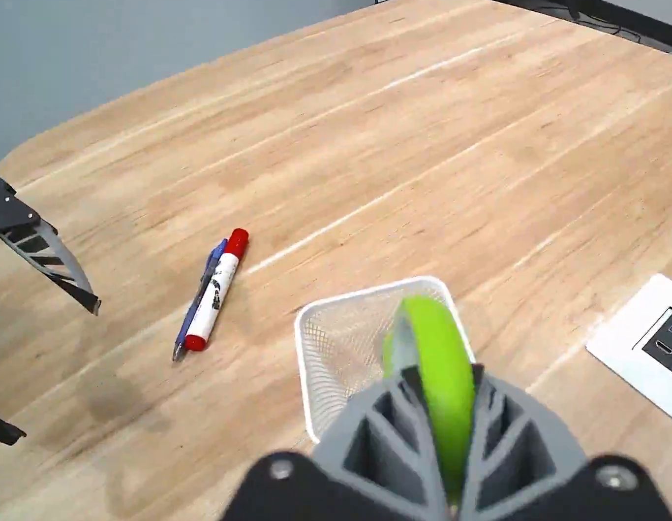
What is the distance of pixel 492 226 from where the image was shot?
477 mm

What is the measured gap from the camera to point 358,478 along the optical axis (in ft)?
0.251

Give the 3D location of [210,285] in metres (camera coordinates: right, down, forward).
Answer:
(-0.117, 0.023, 0.466)

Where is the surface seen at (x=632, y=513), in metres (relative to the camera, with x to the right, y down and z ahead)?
(0.041, 0.037, 0.059)

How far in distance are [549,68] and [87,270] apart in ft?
2.247

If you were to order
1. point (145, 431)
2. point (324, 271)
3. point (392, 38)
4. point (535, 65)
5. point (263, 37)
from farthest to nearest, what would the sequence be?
point (263, 37)
point (392, 38)
point (535, 65)
point (324, 271)
point (145, 431)

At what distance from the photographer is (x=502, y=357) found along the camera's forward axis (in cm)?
37.7

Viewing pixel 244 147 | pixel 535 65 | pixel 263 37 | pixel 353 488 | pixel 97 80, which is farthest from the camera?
pixel 263 37

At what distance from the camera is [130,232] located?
22.28 inches

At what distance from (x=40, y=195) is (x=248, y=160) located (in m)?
0.282

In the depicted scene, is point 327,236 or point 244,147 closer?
point 327,236

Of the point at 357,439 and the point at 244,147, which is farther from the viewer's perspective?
the point at 244,147

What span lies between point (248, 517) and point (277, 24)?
7.568ft

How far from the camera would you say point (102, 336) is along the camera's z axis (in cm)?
47.1

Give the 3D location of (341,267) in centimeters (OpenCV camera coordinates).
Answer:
(0.3, 0.7, 47.4)

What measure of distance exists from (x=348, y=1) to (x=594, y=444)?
230.7cm

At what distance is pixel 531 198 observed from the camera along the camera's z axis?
49.5 cm

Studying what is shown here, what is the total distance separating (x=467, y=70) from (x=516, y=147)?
219 mm

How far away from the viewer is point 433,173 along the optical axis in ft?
1.803

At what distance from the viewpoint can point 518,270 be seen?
0.432 m

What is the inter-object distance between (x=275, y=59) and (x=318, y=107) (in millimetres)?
195

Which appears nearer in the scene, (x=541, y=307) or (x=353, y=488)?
(x=353, y=488)

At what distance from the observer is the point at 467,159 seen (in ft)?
1.830
